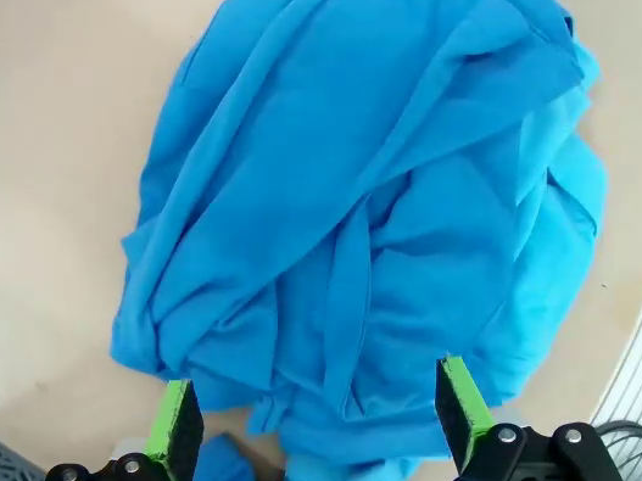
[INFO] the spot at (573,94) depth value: 0.229 metres.
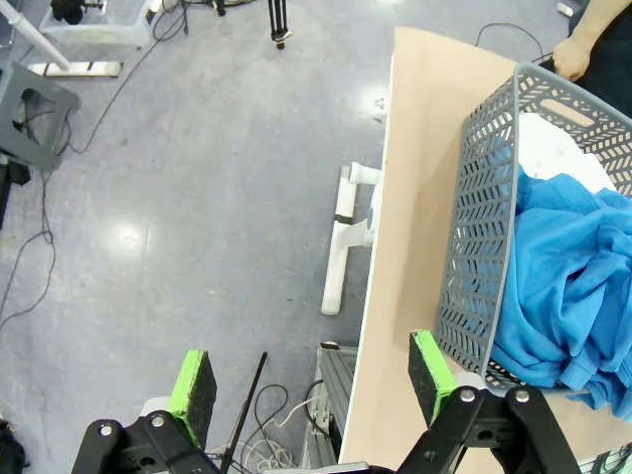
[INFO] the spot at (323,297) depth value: 1.256 metres.
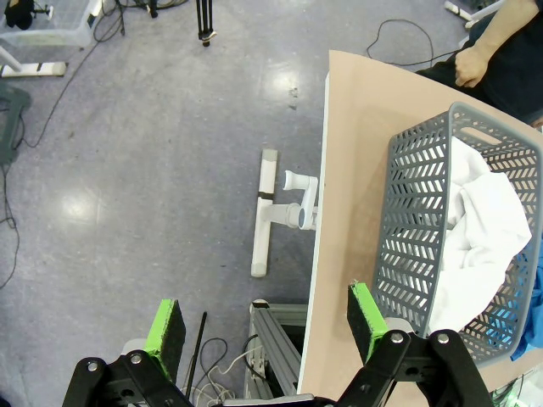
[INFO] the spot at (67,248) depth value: 1.077 metres.
